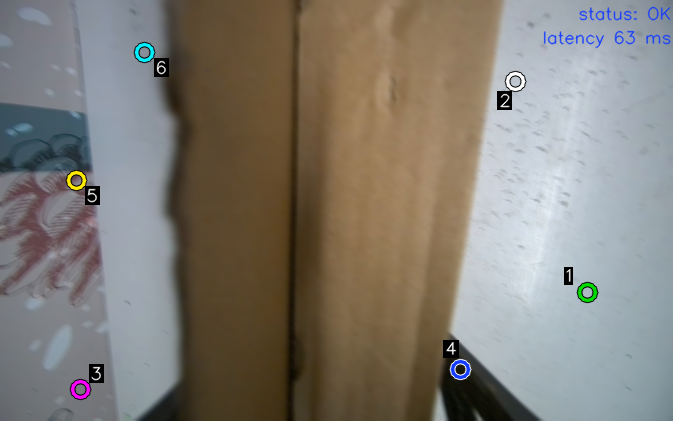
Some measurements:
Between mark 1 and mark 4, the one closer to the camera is mark 4.
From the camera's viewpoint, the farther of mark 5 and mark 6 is mark 5.
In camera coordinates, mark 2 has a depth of 181 millimetres.
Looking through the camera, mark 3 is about 439 millimetres away.
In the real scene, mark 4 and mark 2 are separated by 199 millimetres, point to point.
